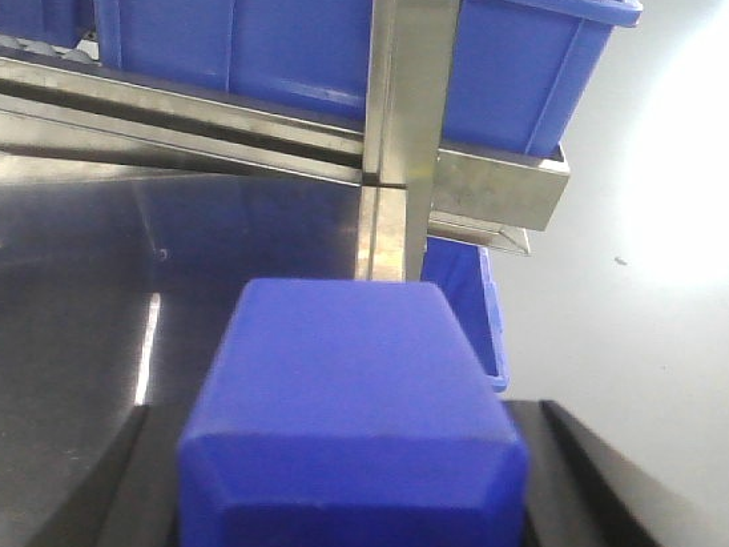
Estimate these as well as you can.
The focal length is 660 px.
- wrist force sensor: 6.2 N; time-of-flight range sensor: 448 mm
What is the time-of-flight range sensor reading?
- The time-of-flight range sensor reads 448 mm.
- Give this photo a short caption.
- Robot wrist view of a metal-framed workstation
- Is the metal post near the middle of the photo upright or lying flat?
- The metal post is standing upright.
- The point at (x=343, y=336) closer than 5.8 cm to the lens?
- No.
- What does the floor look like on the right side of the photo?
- It is a smooth grey floor with a bright patch of glare.
